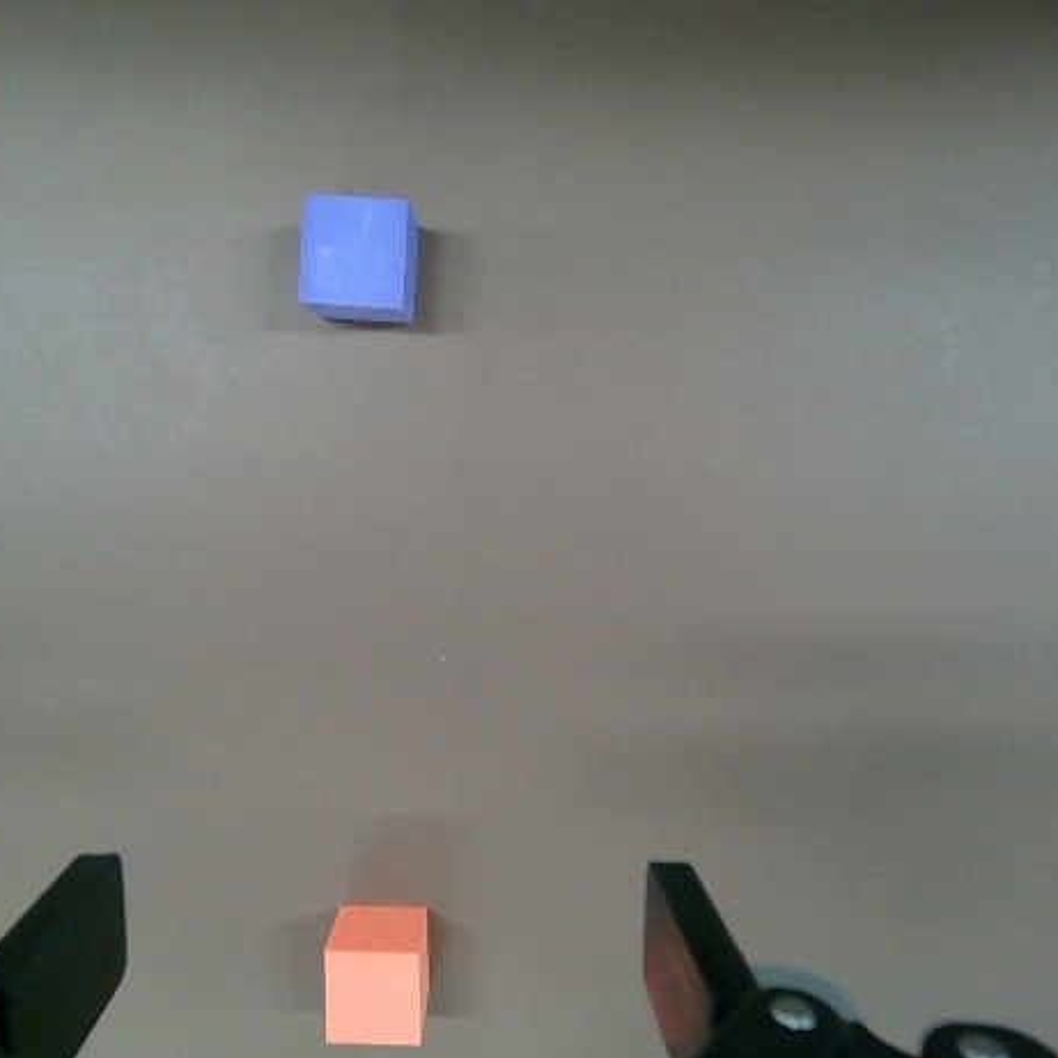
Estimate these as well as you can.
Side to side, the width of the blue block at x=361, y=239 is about 6.4 cm.
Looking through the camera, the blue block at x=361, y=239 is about 49.5 cm away.
